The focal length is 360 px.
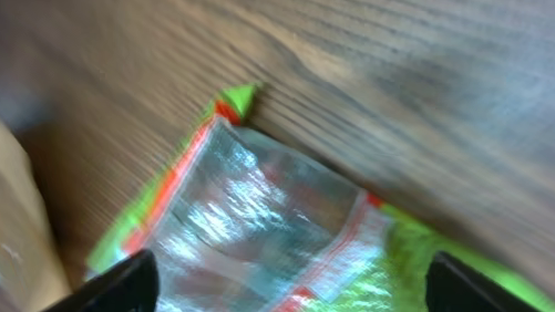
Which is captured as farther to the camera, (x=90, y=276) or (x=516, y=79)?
(x=90, y=276)

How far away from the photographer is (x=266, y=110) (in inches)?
7.01

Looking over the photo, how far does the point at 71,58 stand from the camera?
0.221 metres

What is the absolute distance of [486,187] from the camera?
0.479 ft

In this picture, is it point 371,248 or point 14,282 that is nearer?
point 371,248

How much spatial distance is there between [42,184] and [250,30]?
0.569 feet

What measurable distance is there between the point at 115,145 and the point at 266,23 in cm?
11.5

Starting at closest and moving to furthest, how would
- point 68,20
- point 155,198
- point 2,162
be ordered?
point 155,198 < point 2,162 < point 68,20

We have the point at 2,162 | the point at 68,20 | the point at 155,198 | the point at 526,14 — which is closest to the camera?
the point at 526,14

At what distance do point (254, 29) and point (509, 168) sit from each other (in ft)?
0.428

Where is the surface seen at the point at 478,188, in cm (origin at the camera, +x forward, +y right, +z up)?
(14.7, 8.4, -1.4)

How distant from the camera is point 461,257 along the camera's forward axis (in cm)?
14.9

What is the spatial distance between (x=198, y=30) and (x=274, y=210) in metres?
0.103

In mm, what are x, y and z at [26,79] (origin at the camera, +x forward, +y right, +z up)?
(237, -164, 51)

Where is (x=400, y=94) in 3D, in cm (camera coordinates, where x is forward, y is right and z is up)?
(15.5, 5.4, 2.7)

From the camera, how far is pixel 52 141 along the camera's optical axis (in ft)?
0.764

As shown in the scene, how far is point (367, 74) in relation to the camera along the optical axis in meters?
0.159

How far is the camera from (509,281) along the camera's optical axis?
0.144 metres

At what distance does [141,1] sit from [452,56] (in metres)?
0.165

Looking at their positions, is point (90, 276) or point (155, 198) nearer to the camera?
point (155, 198)

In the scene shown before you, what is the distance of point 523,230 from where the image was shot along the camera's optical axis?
0.143m

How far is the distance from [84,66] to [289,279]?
17.3 cm

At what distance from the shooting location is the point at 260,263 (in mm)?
160
